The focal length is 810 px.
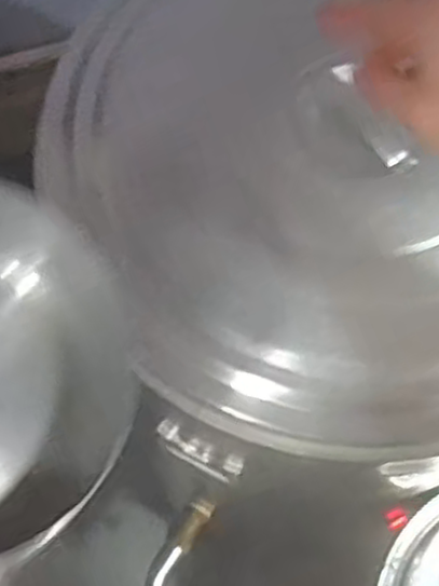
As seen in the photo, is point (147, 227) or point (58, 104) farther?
point (58, 104)

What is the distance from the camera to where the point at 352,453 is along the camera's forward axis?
2.006 ft

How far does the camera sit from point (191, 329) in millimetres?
610

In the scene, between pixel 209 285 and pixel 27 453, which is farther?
pixel 209 285

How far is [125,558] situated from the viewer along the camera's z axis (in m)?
1.26

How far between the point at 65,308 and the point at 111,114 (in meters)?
0.30

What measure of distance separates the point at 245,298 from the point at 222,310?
0.064 feet

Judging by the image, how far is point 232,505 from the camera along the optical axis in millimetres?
1255

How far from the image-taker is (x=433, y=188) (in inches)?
25.64

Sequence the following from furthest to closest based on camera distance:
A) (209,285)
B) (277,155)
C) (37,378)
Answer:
(277,155) > (209,285) > (37,378)

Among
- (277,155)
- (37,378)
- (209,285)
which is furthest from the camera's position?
(277,155)

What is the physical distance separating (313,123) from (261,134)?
0.144 feet

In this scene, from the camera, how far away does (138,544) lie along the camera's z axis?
4.181ft

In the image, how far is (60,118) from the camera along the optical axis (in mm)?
708

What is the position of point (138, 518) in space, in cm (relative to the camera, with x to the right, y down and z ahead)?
(-12.9, 36.0, 128.4)

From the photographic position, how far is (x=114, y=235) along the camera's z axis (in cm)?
65.4

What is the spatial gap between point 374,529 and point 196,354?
2.459 ft

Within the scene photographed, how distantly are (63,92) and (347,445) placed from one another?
15.18 inches

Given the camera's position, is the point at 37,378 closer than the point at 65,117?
Yes

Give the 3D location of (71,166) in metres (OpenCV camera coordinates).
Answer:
(-0.121, -0.103, 0.685)

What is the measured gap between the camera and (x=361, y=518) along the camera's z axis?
124.7cm

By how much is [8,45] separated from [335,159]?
19.48 inches

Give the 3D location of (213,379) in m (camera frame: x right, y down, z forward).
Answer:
(-0.005, 0.066, 0.618)
